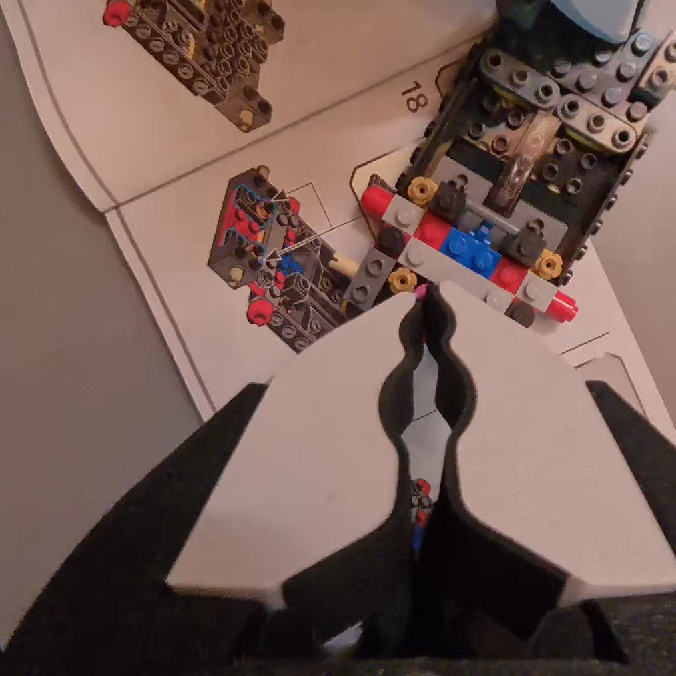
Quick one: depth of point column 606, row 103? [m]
Around 0.137 m.
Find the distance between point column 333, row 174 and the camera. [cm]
About 16.1 cm from the camera.
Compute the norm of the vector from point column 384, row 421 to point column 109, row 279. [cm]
Somewhere around 12.1 cm.
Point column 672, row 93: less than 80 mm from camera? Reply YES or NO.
NO
